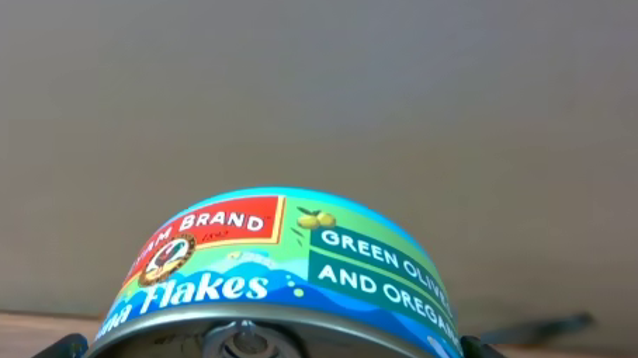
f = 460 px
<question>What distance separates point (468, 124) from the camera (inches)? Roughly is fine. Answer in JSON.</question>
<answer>{"result_in": 9}</answer>
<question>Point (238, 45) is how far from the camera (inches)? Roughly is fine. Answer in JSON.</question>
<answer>{"result_in": 9}</answer>
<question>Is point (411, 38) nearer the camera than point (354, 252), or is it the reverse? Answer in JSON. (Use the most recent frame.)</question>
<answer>{"result": "point (354, 252)"}</answer>
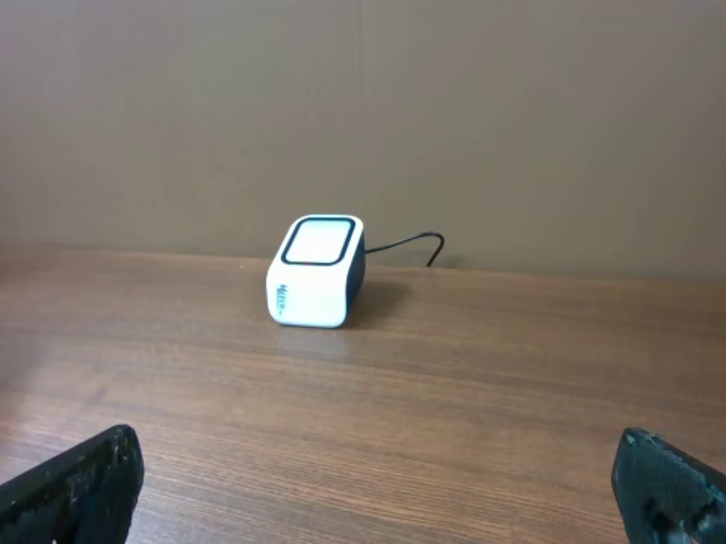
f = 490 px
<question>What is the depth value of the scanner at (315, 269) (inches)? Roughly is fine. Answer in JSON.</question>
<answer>{"result_in": 20}</answer>
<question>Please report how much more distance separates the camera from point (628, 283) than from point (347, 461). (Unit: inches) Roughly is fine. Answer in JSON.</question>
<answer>{"result_in": 8}</answer>
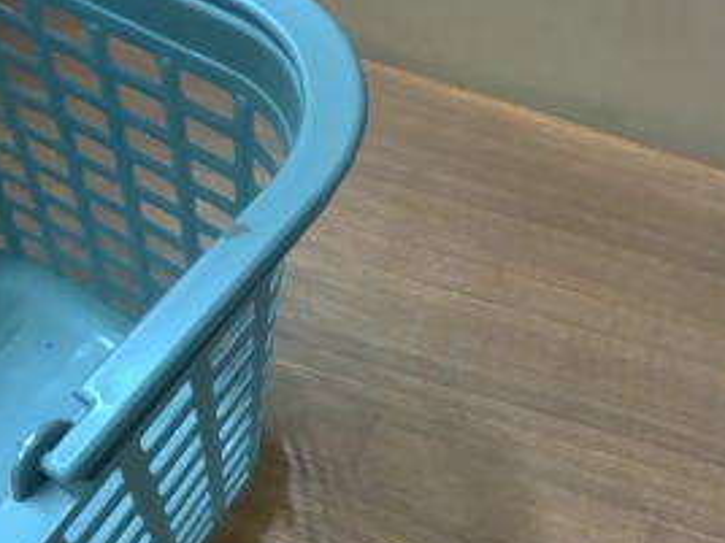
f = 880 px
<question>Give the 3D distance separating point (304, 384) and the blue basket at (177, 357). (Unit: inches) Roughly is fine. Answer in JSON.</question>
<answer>{"result_in": 12}</answer>
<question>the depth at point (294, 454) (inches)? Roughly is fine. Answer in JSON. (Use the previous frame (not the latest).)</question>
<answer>{"result_in": 14}</answer>
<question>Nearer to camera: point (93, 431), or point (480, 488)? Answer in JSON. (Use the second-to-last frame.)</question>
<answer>{"result": "point (480, 488)"}</answer>
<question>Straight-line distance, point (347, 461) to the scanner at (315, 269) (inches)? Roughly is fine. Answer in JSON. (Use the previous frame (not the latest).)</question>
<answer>{"result_in": 9}</answer>
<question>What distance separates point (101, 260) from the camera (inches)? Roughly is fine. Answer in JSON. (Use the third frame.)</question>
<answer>{"result_in": 19}</answer>
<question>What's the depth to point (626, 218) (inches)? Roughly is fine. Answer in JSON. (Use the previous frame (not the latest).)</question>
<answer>{"result_in": 22}</answer>
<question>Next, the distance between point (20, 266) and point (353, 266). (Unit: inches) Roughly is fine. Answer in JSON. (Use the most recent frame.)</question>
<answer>{"result_in": 8}</answer>
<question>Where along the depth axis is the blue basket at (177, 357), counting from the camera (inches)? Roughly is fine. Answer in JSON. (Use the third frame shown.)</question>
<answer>{"result_in": 9}</answer>
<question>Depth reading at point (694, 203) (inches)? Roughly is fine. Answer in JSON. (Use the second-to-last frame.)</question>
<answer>{"result_in": 21}</answer>
